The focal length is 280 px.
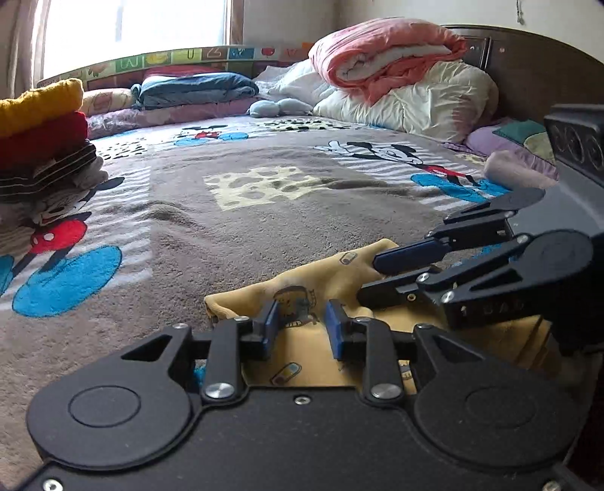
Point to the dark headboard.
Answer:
[535,76]

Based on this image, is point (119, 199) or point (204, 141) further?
point (204, 141)

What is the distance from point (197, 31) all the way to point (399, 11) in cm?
119.4

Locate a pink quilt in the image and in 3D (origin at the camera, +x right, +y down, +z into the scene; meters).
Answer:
(384, 56), at (0.276, -0.645, 0.792)

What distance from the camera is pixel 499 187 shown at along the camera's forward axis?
0.40m

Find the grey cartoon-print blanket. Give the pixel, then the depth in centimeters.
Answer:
(264, 226), 24.4 centimeters

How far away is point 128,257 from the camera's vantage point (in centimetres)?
19.2

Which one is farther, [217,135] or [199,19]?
[199,19]

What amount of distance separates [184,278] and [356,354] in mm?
129

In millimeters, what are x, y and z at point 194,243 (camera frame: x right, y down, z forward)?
(-87, -1, 214)

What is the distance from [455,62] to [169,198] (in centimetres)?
101.1

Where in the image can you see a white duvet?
(422, 101)

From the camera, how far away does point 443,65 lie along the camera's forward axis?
0.75 metres

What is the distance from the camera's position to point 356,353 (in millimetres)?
101

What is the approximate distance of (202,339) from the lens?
91 millimetres

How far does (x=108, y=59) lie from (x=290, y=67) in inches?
41.02

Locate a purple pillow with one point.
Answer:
[506, 147]

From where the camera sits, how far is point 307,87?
3.798 feet

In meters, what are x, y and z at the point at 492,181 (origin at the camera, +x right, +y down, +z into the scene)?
(0.330, -0.109, 0.409)

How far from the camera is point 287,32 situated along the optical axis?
144.4 centimetres

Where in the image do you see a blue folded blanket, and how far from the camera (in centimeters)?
(196,90), 102.8 centimeters

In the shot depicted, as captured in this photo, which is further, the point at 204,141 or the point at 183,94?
the point at 183,94

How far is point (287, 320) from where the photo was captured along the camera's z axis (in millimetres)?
149
